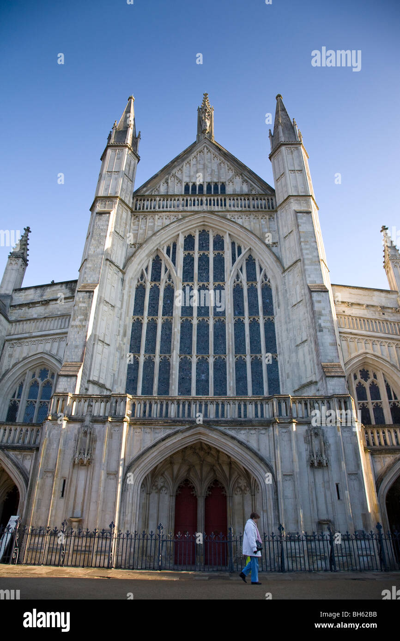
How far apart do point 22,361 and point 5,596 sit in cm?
1326

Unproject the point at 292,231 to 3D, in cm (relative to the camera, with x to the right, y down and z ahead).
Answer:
(388, -377, 1789)

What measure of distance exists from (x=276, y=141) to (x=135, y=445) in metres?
16.5

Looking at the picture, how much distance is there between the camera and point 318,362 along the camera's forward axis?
1398cm

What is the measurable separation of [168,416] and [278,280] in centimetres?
788

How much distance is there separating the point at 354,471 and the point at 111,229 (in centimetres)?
1292

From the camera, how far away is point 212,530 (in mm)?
13227

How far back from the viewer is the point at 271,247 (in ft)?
61.2

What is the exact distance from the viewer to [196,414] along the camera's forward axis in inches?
496

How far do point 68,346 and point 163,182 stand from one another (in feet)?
36.1

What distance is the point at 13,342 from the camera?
18.2m

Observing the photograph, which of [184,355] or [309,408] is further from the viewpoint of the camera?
[184,355]

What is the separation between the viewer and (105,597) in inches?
218

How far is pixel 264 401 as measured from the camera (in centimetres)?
1285

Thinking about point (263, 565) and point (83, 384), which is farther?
point (83, 384)

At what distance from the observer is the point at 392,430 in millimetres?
13938

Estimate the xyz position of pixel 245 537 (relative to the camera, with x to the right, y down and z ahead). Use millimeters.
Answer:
(802, 3829, 7477)

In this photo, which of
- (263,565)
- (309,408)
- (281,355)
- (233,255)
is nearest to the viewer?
(263,565)

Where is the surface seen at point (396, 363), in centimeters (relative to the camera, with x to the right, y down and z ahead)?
(810, 177, 1753)

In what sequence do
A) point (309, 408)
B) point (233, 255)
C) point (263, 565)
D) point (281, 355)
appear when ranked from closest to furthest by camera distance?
1. point (263, 565)
2. point (309, 408)
3. point (281, 355)
4. point (233, 255)

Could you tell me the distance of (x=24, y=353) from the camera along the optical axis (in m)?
17.8

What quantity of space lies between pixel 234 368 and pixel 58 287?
9211mm

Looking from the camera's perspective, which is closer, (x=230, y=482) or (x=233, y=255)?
(x=230, y=482)
